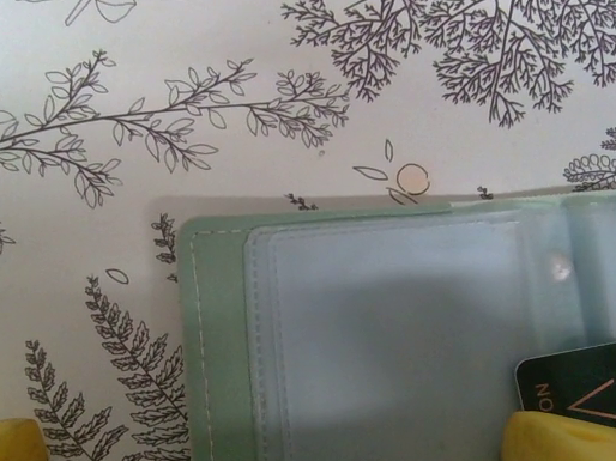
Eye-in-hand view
From the end effector fingertips to the black credit card it is 63 mm.
To be level with the card holder at (393, 325), the gripper must still advance 11 mm.
The gripper is lined up with the card holder at (393, 325) once it moves 24 mm right and 20 mm up.
